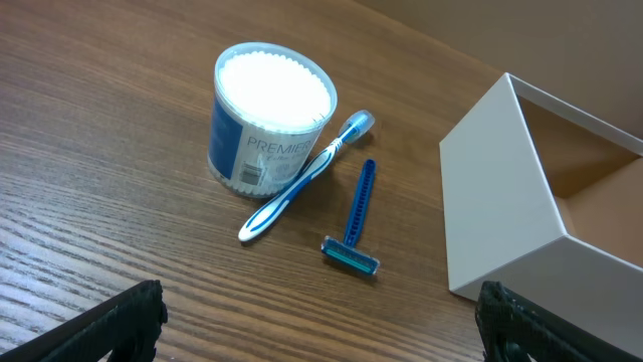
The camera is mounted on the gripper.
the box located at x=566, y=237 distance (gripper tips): 168 millimetres
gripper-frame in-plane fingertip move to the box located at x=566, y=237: right 141 millimetres / down 39 millimetres
